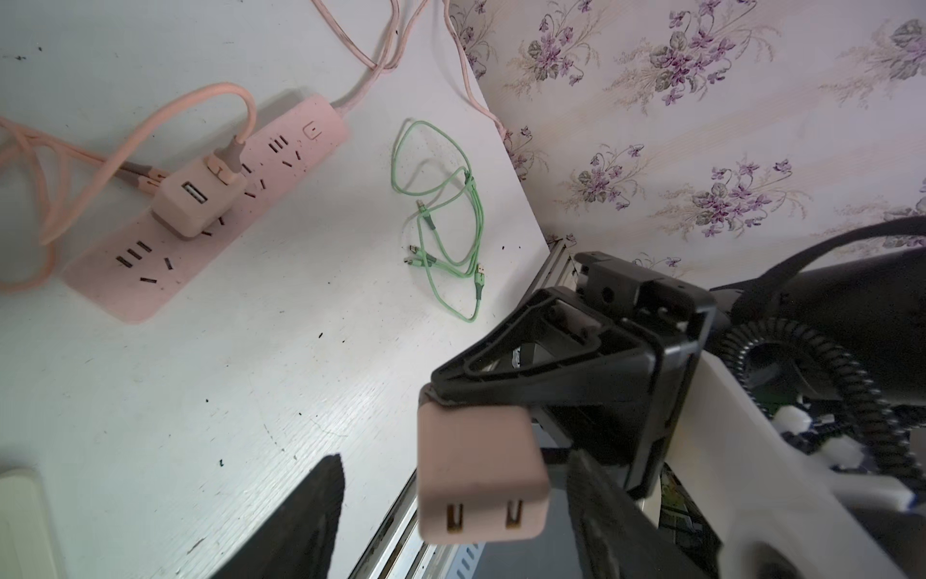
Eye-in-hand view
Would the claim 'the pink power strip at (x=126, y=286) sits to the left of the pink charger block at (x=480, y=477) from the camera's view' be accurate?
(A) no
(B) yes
B
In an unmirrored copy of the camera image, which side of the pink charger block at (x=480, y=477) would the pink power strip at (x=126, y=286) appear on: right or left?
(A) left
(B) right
A
